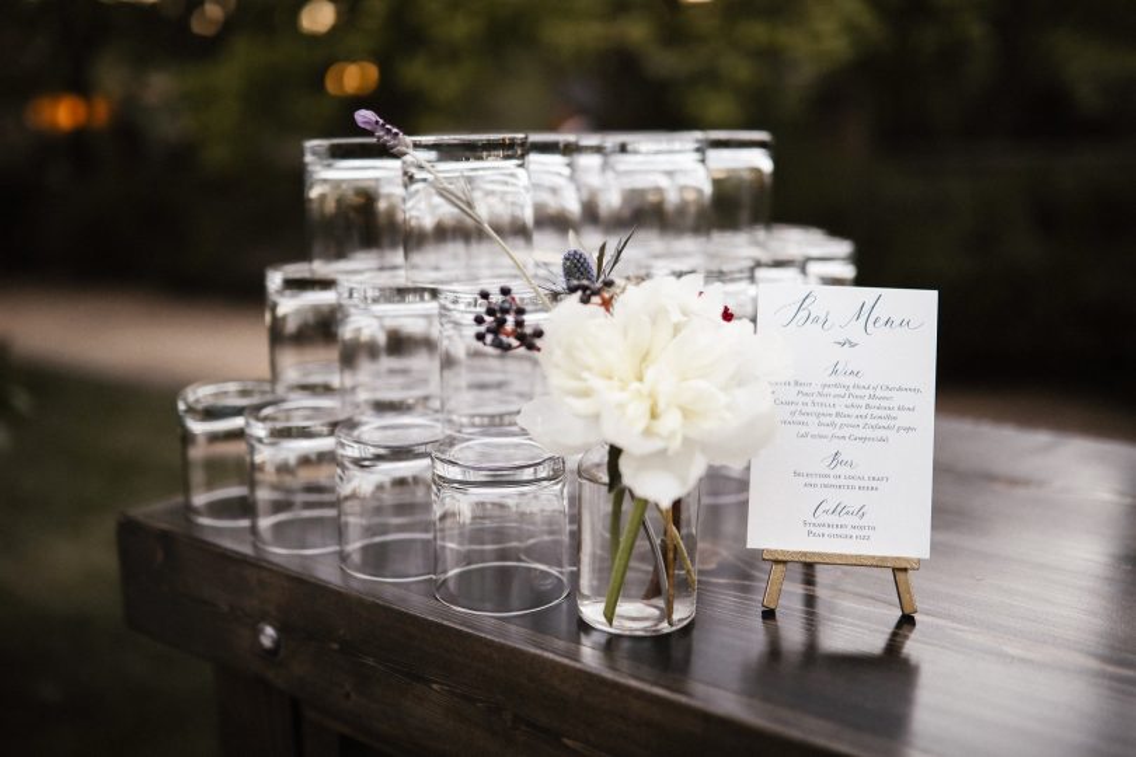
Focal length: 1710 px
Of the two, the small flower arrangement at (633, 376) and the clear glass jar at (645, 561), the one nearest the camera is the small flower arrangement.
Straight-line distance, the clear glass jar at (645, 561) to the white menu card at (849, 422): 17 centimeters.
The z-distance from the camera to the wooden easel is 111 centimeters.
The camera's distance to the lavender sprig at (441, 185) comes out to 107 centimeters.
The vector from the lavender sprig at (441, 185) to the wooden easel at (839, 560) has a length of 35 centimeters.
